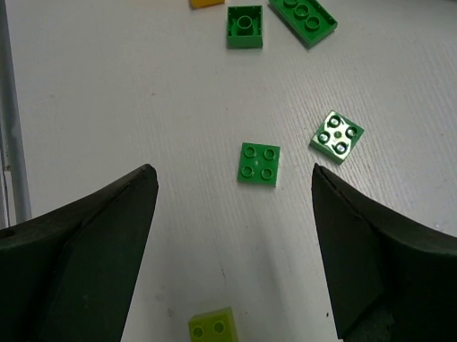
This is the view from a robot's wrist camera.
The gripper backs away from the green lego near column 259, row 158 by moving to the left.
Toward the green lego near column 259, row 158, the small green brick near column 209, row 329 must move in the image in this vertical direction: up.
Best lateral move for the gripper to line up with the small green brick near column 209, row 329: left.
